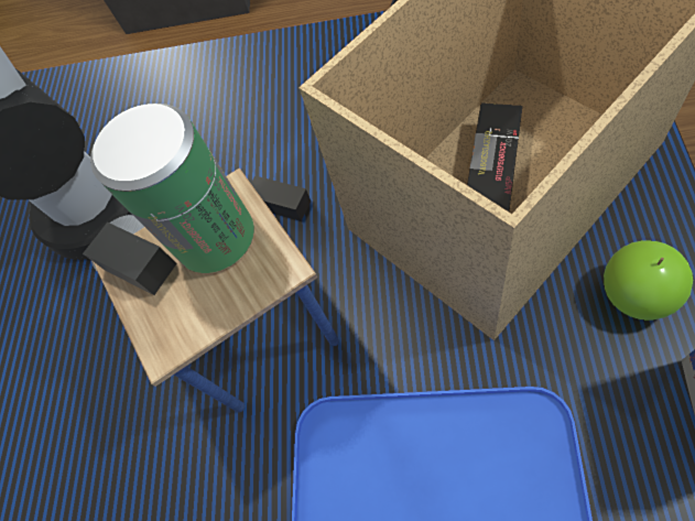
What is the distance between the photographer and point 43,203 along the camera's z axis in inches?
23.88

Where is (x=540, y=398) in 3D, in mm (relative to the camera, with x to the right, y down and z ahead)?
(176, 126, 502)

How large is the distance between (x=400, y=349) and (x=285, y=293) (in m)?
0.178

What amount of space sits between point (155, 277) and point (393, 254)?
0.240 meters

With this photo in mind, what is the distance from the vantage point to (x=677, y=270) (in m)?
0.470

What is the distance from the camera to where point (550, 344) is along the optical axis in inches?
20.66

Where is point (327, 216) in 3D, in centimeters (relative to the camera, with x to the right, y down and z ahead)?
(-2.3, -5.0, 63.4)

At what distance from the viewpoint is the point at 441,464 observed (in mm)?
492

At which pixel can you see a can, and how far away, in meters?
(173,186), 0.336 meters

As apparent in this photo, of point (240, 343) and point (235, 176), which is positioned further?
point (240, 343)

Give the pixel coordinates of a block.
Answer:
(130, 258)

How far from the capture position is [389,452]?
0.504 metres

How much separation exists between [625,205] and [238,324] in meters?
0.421

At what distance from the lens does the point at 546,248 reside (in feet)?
1.513

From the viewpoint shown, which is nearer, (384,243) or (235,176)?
(235,176)

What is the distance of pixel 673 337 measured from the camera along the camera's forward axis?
50.7 centimetres

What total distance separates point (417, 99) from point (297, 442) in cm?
35.2

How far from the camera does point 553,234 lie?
1.465 feet
